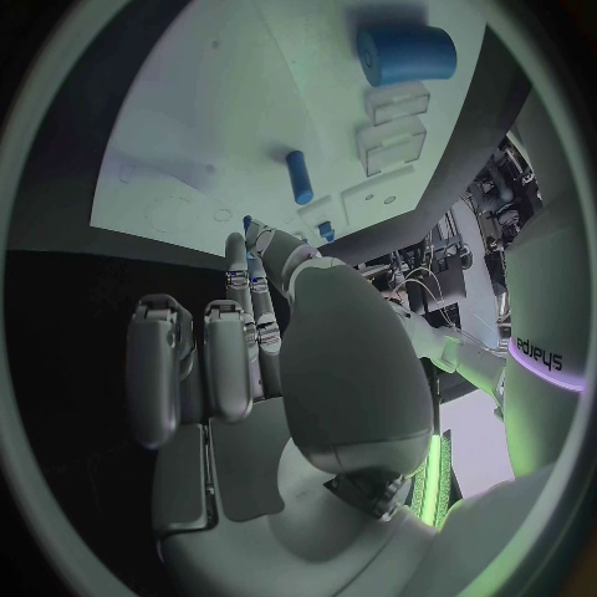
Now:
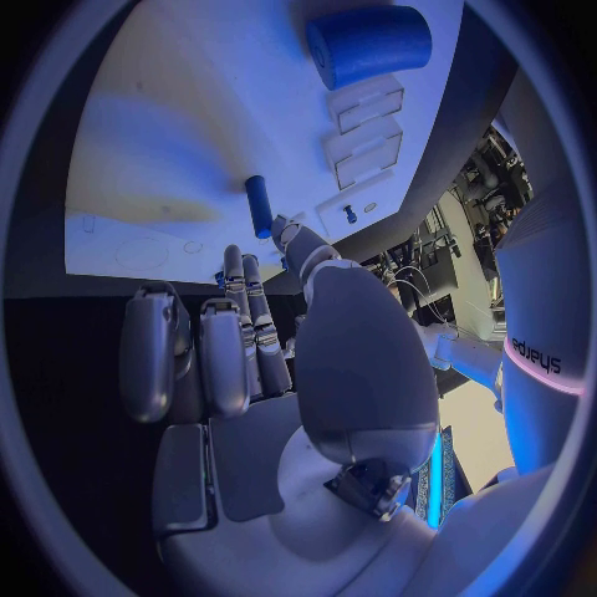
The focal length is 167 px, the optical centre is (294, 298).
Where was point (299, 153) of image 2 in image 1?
[335, 138]
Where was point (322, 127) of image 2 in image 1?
[358, 118]
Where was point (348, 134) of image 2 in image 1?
[381, 127]
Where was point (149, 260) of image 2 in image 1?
[179, 223]
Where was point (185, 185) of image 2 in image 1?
[231, 150]
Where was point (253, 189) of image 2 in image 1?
[293, 162]
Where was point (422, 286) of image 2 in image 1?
[433, 289]
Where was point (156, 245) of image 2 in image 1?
[188, 207]
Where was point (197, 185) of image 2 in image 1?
[241, 152]
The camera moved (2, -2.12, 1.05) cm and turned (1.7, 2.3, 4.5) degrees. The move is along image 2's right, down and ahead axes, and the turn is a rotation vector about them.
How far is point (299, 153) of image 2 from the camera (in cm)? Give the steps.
Same point in image 1: (335, 138)
Lens distortion: too large to triangulate
Estimated depth: about 12.2 cm
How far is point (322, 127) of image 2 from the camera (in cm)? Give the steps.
Same point in image 1: (358, 118)
Lens distortion: too large to triangulate
Estimated depth: about 10.4 cm
